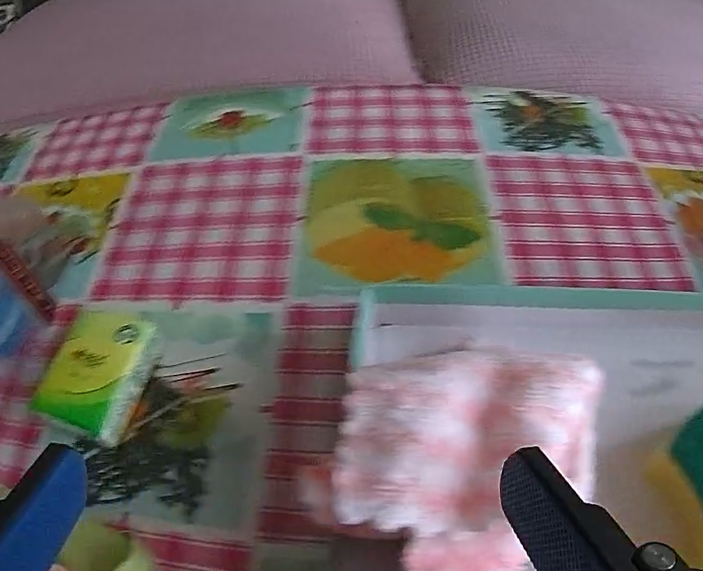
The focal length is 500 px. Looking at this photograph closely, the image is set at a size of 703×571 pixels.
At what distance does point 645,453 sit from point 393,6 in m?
0.603

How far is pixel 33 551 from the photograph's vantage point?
71 millimetres

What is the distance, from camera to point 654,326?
0.227 metres

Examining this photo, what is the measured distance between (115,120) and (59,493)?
38.7 centimetres

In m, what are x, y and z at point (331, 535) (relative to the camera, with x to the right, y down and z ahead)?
(-0.006, 0.103, 0.189)

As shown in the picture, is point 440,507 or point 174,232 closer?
point 440,507

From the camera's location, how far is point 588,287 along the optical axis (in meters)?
0.260

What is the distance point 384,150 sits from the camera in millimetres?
338

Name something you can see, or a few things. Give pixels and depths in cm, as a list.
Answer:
- tray (590, 298): 22.2 cm

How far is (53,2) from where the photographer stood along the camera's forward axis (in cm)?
69.9

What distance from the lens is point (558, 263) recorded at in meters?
0.271

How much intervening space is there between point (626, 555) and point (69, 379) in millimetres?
233

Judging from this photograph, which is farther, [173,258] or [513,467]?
[173,258]

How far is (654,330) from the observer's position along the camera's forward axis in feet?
0.748

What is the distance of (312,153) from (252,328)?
0.144 meters

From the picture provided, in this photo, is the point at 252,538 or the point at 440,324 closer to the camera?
the point at 252,538

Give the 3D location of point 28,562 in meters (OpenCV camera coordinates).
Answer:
(-0.058, 0.051, 0.068)

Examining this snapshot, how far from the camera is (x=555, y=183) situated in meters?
0.312
